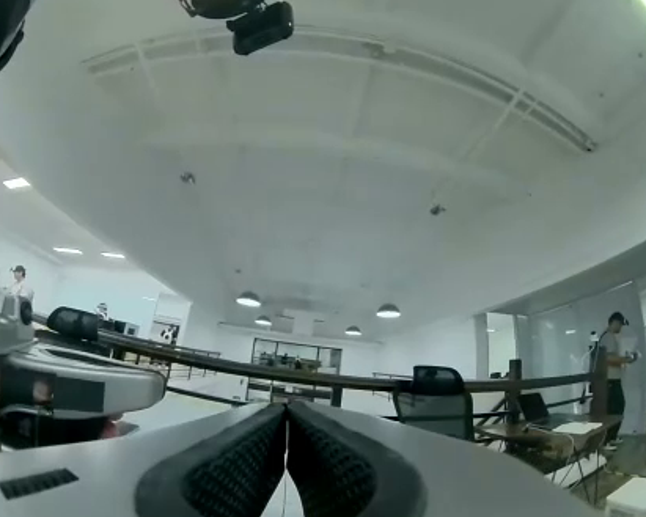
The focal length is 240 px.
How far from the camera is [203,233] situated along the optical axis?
427.5 cm

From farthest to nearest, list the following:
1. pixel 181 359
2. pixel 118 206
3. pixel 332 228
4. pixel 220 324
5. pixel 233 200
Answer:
pixel 220 324 > pixel 332 228 > pixel 233 200 > pixel 118 206 > pixel 181 359

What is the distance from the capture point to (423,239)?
169.99 inches

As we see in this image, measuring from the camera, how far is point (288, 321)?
6628 mm

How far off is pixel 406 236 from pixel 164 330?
5.811m

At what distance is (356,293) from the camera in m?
6.179

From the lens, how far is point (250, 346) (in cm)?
629.7

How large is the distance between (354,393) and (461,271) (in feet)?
15.879

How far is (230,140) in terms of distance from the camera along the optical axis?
269.2 centimetres

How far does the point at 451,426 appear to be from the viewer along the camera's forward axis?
1.046m

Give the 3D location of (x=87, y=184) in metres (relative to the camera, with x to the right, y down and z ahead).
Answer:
(-2.780, -0.992, 2.008)

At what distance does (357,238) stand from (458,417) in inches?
141.11

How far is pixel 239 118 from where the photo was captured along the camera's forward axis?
2.448 m

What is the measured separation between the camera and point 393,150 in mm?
2789

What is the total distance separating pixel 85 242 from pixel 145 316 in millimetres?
2459

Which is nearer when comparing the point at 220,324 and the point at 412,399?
the point at 412,399

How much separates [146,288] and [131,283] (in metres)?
0.480

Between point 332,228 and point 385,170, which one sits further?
point 332,228

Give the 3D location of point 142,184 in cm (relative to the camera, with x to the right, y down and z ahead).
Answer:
(-247.9, -110.7, 271.6)

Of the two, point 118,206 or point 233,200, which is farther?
point 233,200

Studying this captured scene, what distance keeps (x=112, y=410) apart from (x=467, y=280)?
15.395ft

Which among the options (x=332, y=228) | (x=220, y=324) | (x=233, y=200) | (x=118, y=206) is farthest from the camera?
(x=220, y=324)

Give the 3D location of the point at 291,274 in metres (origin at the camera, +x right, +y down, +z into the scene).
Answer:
(-0.760, 0.378, 5.707)
